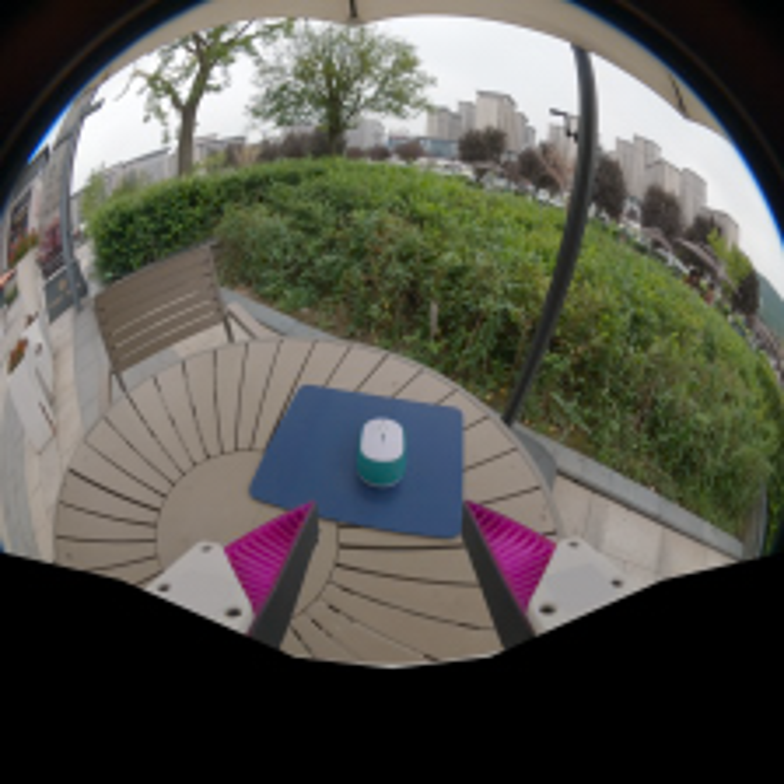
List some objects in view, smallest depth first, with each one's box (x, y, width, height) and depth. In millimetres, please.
teal and white mouse: [357, 420, 49, 66], 359 mm
blue mouse pad: [252, 385, 210, 154], 375 mm
black metal pole: [504, 46, 94, 381], 585 mm
brown slatted chair: [94, 245, 140, 154], 770 mm

